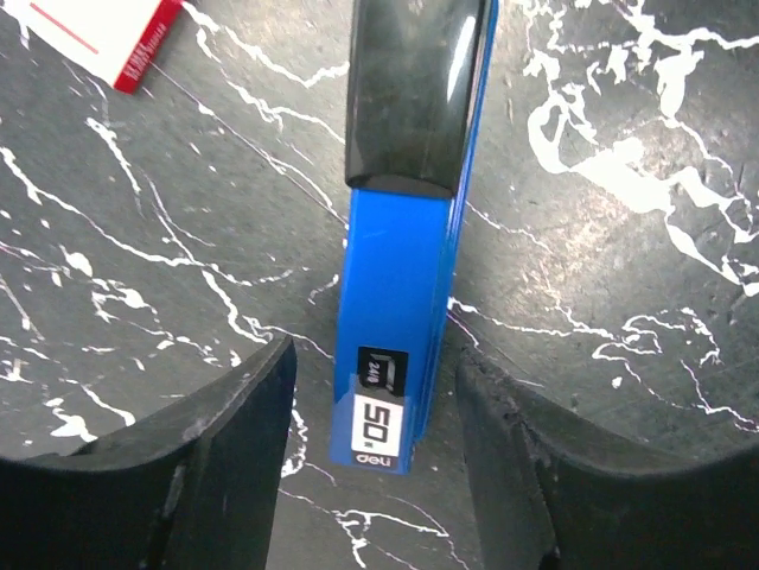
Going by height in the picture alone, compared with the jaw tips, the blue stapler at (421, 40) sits higher.
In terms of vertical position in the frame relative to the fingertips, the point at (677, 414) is further down.
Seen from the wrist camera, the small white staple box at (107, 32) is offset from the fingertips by 3 inches to the left.
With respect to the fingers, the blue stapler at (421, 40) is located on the right.
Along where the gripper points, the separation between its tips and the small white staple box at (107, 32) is 3 inches.
